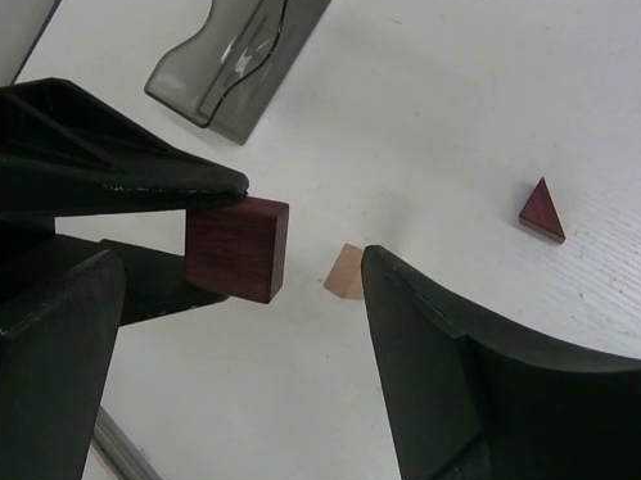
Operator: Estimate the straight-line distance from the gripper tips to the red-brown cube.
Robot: 0.7 centimeters
